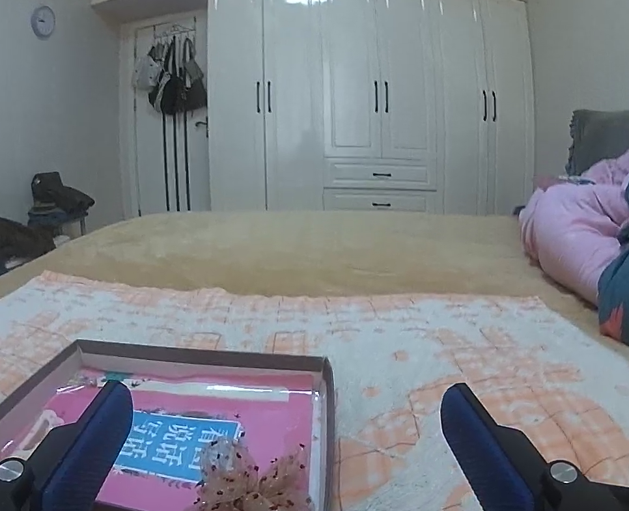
Distance from camera: which is greater, the spot at pixel column 395, row 25 or the spot at pixel column 18, row 158? The spot at pixel column 395, row 25.
The spot at pixel column 18, row 158 and the spot at pixel column 227, row 233: distance? In feet, please. Write numbers in words. Six feet.
Which of the spot at pixel column 504, row 263 and the spot at pixel column 227, row 233 is at the front, depth-wise? The spot at pixel column 504, row 263.
What's the camera depth reading for the spot at pixel column 131, row 84? In feet, please. Write numbers in words. Ten feet.
Estimate the distance from the camera to the spot at pixel column 97, row 10. In feet, please. Write numbers in words. Eight feet.
distance from camera to the spot at pixel column 523, row 34? In feet, please. Write numbers in words. Eight feet.
